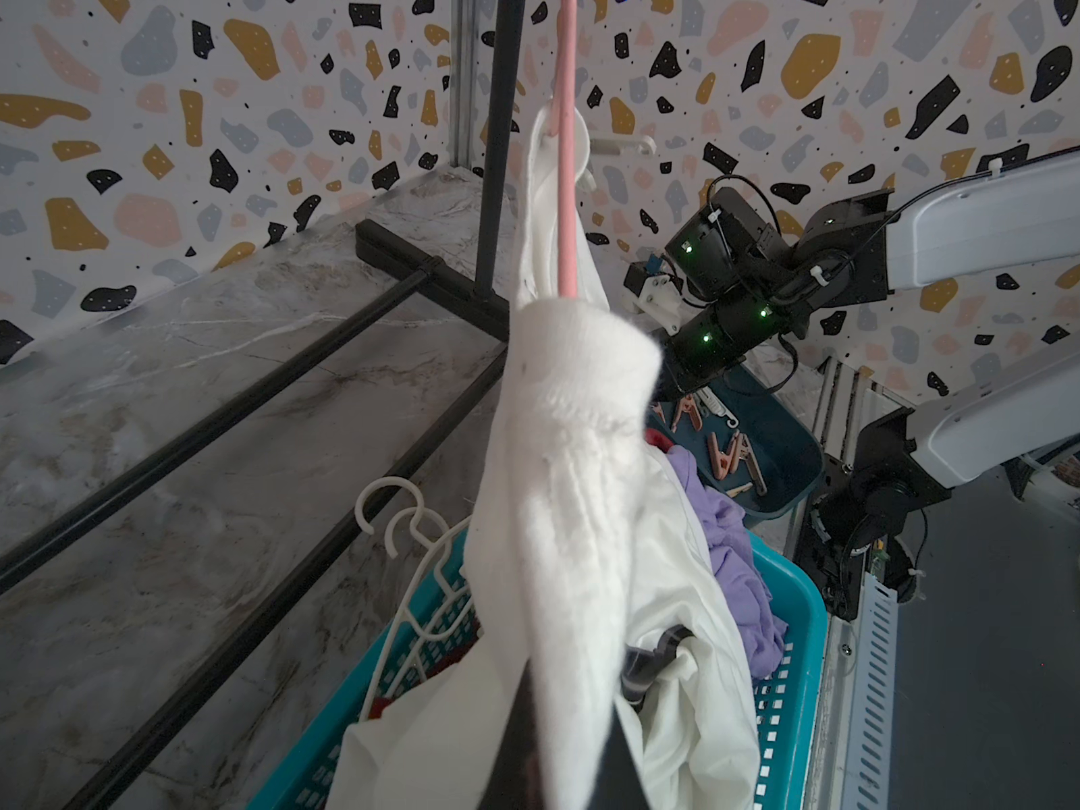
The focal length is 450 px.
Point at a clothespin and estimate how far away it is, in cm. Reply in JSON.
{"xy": [747, 448], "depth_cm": 56.9}
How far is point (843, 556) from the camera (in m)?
0.494
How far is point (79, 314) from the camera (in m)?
0.462
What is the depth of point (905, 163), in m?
0.565
